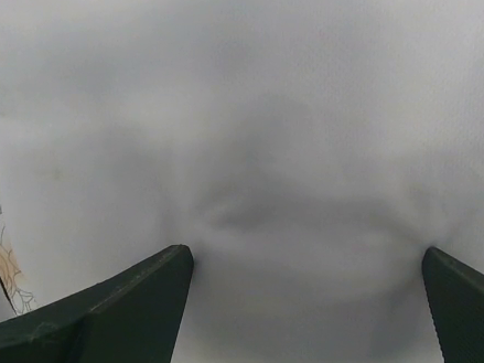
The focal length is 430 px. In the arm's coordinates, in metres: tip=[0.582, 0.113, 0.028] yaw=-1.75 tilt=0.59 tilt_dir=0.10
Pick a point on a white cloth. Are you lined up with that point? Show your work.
White cloth: pixel (308, 108)
Where the gripper would land: (307, 247)
Error right in the picture ~ -0.001 m
Error up in the picture ~ 0.049 m
Picture right, in the arm's axes = (cos(yaw), sin(yaw)) = (cos(-1.75), sin(-1.75)) = (-0.178, -0.984)
Picture up, in the arm's axes = (-sin(yaw), cos(yaw)) = (0.984, -0.178)
Move = error right * picture right + error up * picture up = -0.001 * (-0.178, -0.984) + 0.049 * (0.984, -0.178) = (0.048, -0.008) m
Target = tip + move = (0.582, 0.113) + (0.048, -0.008) = (0.630, 0.105) m
Distance to move = sqrt(0.048**2 + (-0.008)**2) = 0.049 m
Lined up (within 0.02 m)? 0.049 >= 0.02, so no
